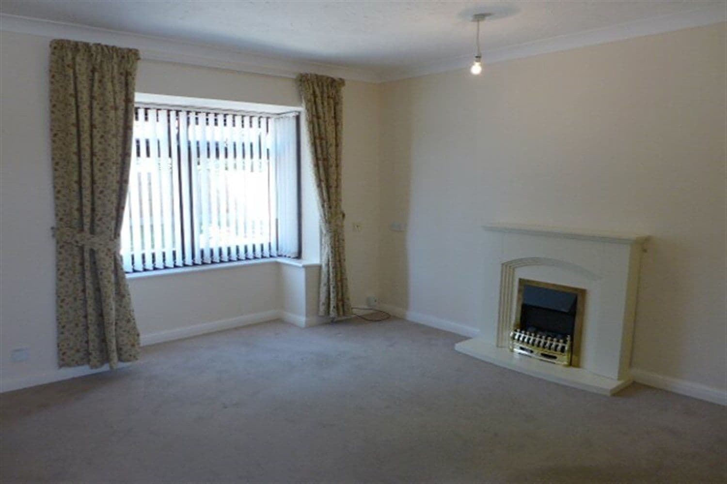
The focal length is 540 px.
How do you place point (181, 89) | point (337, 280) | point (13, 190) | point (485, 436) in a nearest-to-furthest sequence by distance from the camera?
point (485, 436) → point (13, 190) → point (181, 89) → point (337, 280)

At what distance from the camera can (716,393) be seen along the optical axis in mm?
3758

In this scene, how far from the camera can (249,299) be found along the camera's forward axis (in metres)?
5.65

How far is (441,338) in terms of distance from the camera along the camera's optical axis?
5.23m

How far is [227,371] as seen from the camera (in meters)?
4.30

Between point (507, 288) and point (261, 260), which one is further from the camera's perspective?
point (261, 260)

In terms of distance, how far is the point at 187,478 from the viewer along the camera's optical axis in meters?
2.81

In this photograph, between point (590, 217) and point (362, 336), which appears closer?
point (590, 217)

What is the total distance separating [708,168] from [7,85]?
4926mm

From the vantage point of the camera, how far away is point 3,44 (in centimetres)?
375

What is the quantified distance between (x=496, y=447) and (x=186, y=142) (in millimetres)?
3898

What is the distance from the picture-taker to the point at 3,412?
3.56 meters

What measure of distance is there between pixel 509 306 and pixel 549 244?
2.32ft

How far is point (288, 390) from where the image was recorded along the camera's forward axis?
12.9 feet

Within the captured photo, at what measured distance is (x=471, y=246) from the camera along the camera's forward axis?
17.1 feet

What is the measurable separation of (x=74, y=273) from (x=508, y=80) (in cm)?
393

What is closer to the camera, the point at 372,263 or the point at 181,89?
the point at 181,89

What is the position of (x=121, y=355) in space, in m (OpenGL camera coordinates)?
(-1.91, -0.90, -4.23)

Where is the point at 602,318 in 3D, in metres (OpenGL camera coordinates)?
(1.82, -0.58, -4.10)

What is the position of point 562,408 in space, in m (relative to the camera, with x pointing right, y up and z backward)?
(1.37, -1.14, -3.68)

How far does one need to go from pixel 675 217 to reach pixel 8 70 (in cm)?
487

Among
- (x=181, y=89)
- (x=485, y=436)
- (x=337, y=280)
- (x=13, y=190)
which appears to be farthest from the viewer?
(x=337, y=280)

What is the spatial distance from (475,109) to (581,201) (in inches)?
53.6
